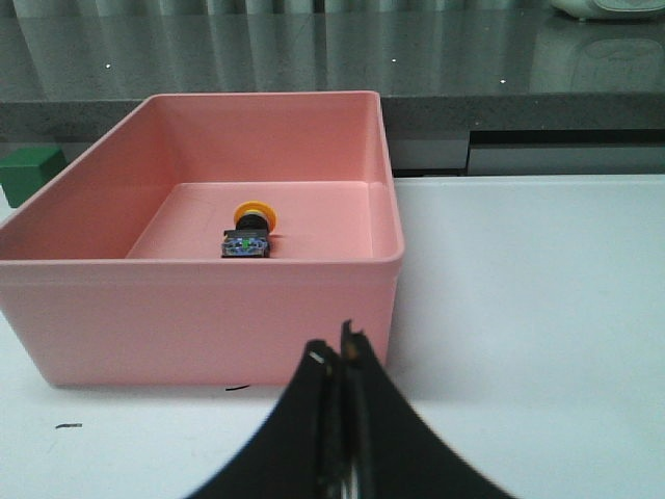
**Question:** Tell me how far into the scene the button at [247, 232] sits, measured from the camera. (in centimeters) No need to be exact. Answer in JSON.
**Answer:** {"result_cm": 43}

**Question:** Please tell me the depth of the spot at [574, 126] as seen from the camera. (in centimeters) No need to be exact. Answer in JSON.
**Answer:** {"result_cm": 55}

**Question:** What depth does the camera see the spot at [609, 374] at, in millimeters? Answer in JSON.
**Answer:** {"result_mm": 331}

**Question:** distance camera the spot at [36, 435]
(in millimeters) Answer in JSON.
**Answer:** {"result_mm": 303}

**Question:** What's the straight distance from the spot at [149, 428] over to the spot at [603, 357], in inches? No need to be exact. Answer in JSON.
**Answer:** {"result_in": 12}

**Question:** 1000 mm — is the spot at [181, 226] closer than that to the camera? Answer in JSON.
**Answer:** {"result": true}

